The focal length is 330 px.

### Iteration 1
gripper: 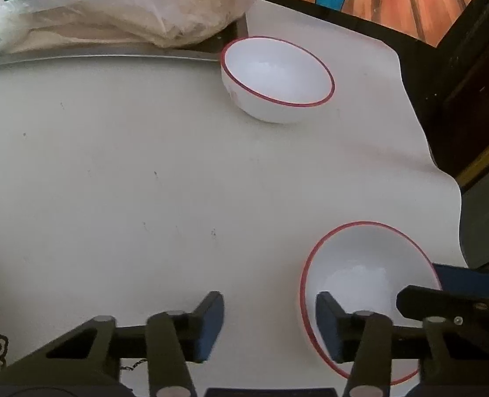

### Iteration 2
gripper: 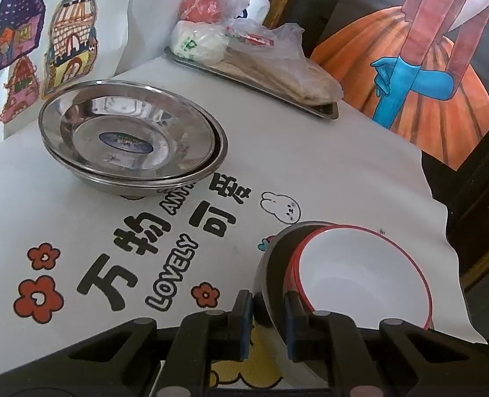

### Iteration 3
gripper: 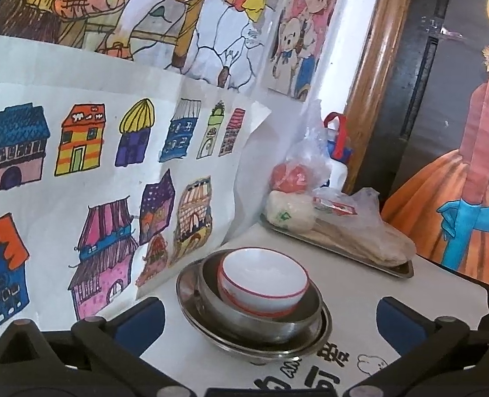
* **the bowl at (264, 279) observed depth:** 309 mm
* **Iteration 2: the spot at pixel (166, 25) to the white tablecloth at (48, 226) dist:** 402 mm
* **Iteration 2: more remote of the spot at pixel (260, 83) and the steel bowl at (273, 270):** the spot at pixel (260, 83)
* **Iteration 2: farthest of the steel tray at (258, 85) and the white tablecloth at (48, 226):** the steel tray
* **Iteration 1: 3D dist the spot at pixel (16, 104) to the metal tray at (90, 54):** 74 mm
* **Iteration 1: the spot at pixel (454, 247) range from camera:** 227 mm
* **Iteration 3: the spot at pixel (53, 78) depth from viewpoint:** 163 mm
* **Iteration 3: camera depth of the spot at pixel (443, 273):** 604 mm
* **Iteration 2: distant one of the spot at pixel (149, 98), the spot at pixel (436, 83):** the spot at pixel (436, 83)
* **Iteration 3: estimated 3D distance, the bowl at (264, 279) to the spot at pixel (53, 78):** 249 mm
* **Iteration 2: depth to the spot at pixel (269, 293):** 152 mm
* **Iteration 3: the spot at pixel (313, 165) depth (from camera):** 616 mm
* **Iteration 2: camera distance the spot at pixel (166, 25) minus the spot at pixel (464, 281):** -402 mm
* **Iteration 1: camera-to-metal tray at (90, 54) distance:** 238 mm
